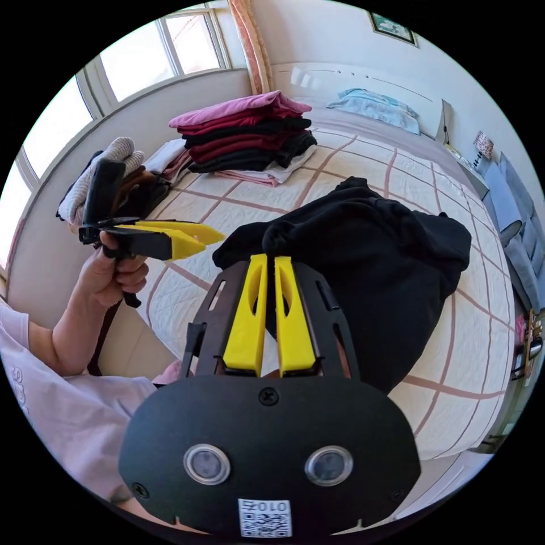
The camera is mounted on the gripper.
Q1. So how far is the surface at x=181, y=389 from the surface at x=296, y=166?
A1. 46.7 centimetres.

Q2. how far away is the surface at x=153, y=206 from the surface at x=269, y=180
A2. 38.9 centimetres.

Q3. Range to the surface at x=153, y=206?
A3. 40.5 centimetres.

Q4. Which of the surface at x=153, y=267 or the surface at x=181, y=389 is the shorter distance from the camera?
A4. The surface at x=181, y=389.

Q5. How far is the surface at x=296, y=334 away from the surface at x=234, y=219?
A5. 31.4 centimetres.

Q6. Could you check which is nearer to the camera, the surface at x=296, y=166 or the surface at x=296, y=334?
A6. The surface at x=296, y=334.

